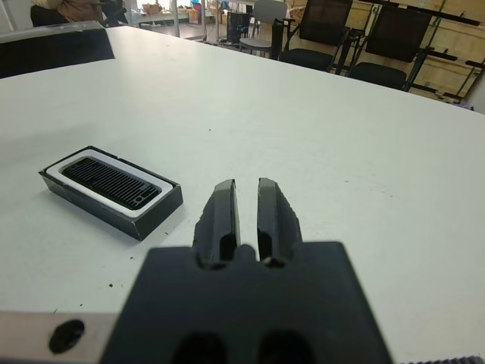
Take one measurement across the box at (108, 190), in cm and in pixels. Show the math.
Actual span ≈ 5.3 cm
Endpoints: (95, 215), (125, 160)
Span in pixels = √((125 − 95)² + (215 − 160)²) = 63 px
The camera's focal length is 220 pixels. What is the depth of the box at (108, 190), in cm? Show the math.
Depth = focal length × actual span ÷ span in pixels = 220 × 5.3 ÷ 63 = 18.5 cm
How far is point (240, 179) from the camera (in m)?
0.232
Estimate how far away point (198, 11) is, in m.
4.156
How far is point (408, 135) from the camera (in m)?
0.345
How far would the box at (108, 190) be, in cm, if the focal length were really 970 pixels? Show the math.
Depth = focal length × actual span ÷ span in pixels = 970 × 5.3 ÷ 63 = 81.6 cm
